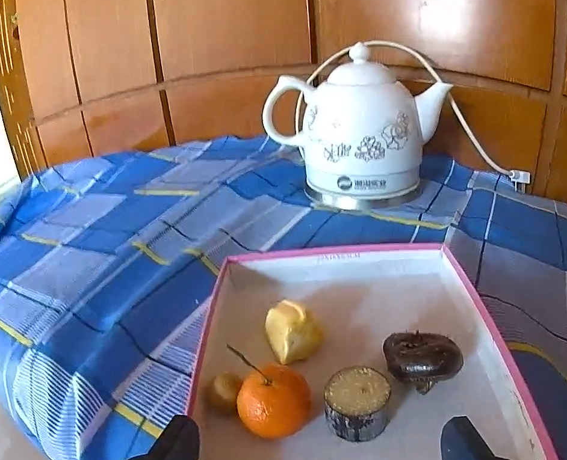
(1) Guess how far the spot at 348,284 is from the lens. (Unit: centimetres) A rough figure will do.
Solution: Roughly 30 cm.
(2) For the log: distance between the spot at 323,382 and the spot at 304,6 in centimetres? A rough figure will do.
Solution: Roughly 59 cm.
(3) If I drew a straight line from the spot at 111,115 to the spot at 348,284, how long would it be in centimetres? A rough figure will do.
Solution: Roughly 88 cm.
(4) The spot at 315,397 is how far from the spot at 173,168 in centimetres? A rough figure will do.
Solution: Roughly 58 cm.
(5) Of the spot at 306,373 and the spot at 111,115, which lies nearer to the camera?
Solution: The spot at 306,373.
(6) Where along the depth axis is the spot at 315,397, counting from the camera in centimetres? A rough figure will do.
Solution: Roughly 21 cm.
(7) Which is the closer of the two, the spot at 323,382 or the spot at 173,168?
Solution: The spot at 323,382.
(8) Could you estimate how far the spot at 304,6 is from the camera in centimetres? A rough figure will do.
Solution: Roughly 55 cm.
